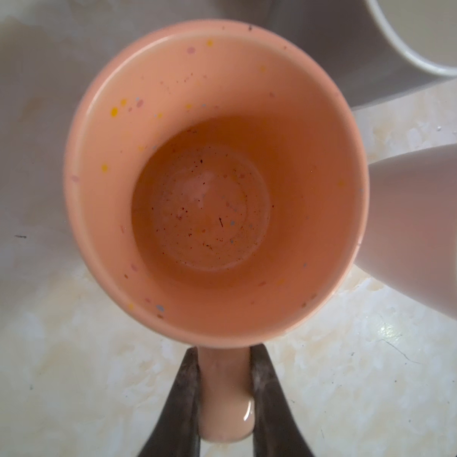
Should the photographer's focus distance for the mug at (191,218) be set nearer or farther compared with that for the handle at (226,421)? farther
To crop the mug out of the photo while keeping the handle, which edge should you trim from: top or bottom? top
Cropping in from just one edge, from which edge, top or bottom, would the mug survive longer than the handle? bottom
